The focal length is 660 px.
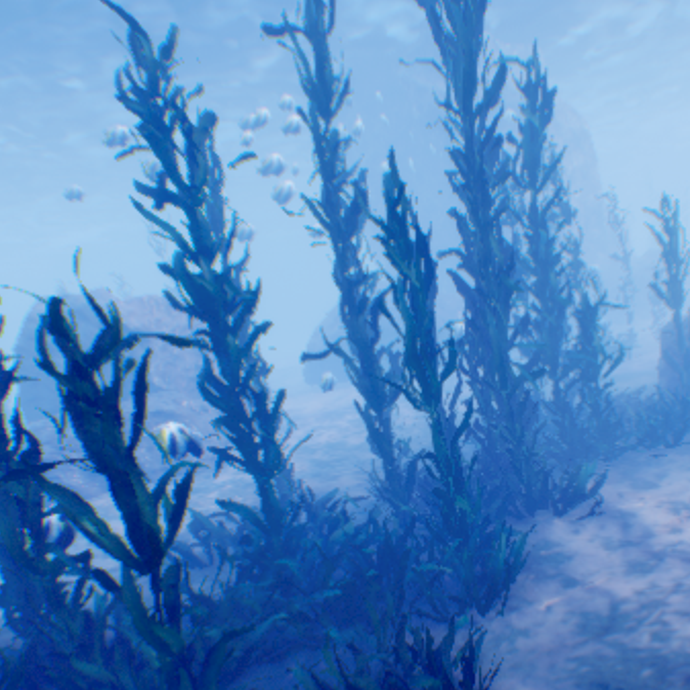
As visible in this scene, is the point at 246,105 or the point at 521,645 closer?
the point at 521,645

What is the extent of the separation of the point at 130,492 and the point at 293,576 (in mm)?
3206

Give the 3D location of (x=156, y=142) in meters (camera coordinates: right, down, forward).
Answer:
(-1.68, -1.81, 7.07)

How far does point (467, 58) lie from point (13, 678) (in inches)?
298

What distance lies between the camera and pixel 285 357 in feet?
160

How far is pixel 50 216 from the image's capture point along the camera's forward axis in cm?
5609

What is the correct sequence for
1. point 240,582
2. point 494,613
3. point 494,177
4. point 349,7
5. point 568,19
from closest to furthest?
1. point 494,613
2. point 240,582
3. point 494,177
4. point 349,7
5. point 568,19

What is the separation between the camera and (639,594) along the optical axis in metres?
5.87

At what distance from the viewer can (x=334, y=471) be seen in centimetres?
1383

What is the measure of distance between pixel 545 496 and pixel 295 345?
5281 cm

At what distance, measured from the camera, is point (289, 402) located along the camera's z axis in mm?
25602

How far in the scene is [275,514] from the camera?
7371mm

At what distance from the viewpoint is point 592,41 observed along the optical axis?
31767mm

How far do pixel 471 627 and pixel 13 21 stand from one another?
2337 centimetres

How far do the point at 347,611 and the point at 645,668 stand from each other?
10.1 ft

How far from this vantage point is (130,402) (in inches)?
666

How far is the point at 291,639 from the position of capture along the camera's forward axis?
6603 mm

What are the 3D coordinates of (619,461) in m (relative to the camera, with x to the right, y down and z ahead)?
(4.72, 2.00, 10.51)

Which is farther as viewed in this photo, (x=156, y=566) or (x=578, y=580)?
(x=578, y=580)

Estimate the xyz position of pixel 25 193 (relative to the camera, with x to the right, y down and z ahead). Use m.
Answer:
(-19.04, -8.57, 47.04)

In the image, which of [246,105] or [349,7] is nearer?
[349,7]

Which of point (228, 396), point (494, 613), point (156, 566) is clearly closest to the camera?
point (156, 566)

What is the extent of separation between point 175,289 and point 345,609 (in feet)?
87.4
